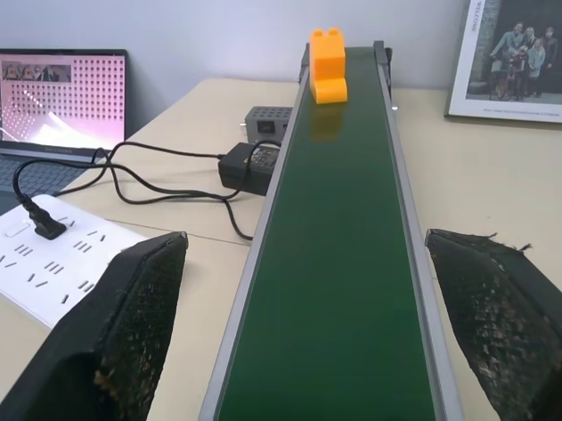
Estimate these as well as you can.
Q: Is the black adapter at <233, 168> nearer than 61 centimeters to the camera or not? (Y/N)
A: Y
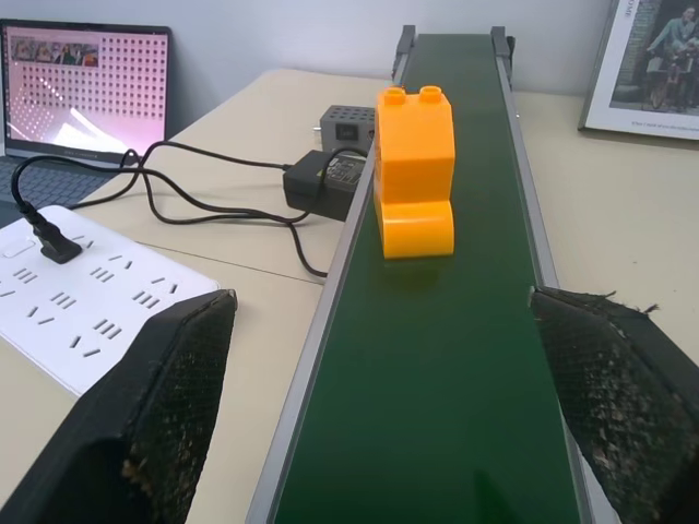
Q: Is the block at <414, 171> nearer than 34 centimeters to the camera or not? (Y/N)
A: Y
